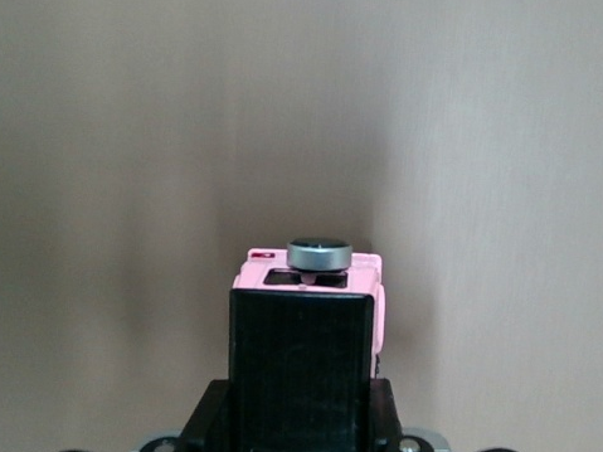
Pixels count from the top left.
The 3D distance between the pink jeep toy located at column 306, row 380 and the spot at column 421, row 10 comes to 13.3 cm.
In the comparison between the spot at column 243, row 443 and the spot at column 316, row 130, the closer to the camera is the spot at column 243, row 443.
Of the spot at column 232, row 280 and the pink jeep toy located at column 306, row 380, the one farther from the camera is the spot at column 232, row 280.
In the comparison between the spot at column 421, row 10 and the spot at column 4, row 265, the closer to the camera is the spot at column 421, row 10.
